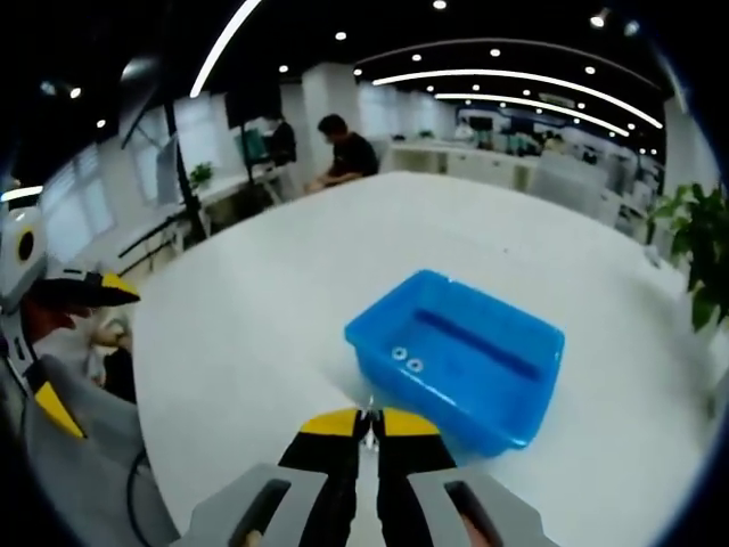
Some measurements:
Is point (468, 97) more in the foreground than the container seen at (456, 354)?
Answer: no
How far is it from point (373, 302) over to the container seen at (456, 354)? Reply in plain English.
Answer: The estimated distance from the container seen at (456, 354) to point (373, 302) is 12.7 centimetres.
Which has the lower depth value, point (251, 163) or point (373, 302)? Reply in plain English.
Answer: Point (251, 163) and point (373, 302) differ in depth, and the closer of them is point (373, 302).
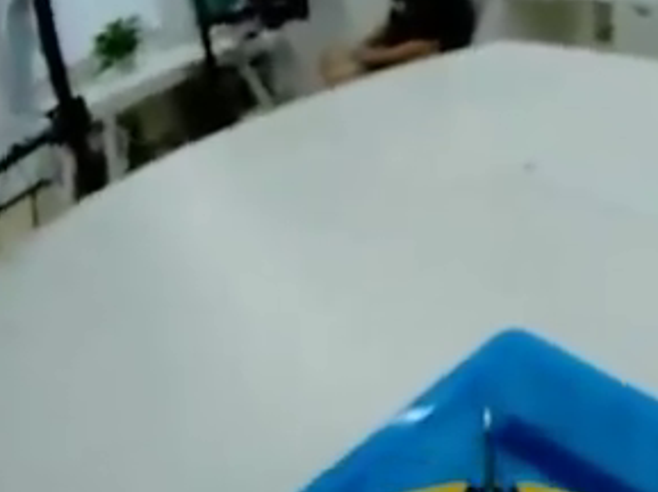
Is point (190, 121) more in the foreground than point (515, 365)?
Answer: no
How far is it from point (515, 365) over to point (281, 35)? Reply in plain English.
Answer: The estimated distance from point (281, 35) to point (515, 365) is 223.1 centimetres.
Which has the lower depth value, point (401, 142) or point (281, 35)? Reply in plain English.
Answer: Point (401, 142) and point (281, 35) differ in depth, and the closer of them is point (401, 142).
